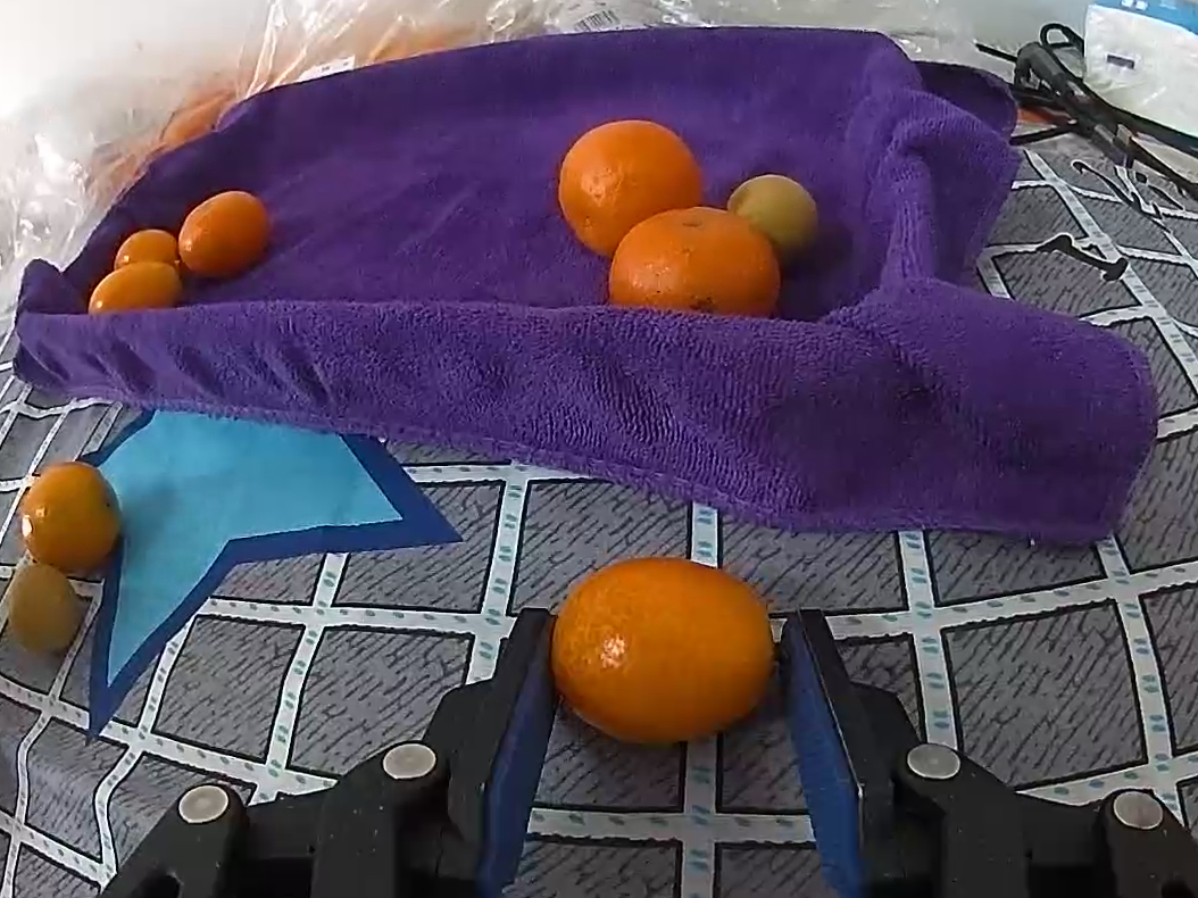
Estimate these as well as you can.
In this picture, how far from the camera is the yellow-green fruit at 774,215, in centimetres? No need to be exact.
18 cm.
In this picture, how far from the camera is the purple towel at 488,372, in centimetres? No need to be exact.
15 cm.
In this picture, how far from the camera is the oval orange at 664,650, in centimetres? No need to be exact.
10 cm.
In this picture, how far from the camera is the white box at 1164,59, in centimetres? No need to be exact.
24 cm.
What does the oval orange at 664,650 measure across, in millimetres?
36 mm.
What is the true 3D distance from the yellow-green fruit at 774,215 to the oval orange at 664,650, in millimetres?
122 mm.
